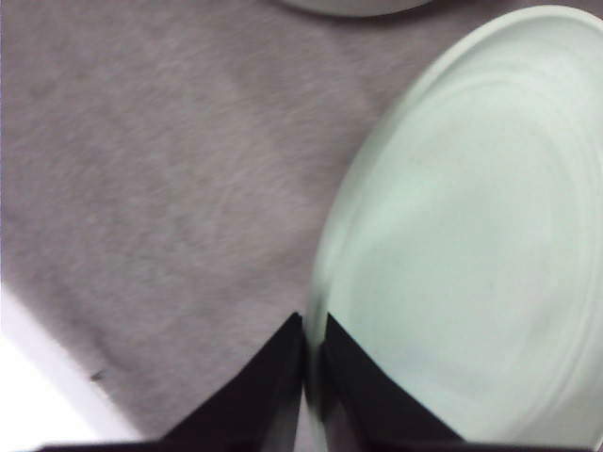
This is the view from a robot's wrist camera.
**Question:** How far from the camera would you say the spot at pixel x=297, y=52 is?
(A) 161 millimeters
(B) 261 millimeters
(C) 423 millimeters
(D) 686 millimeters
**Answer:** B

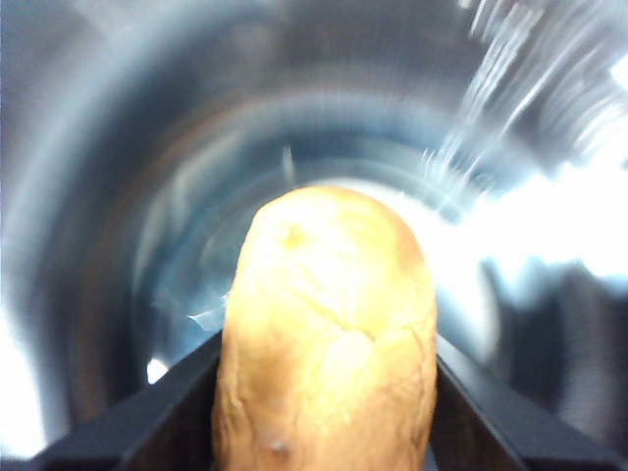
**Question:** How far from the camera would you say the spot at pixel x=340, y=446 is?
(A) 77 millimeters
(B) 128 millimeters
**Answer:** A

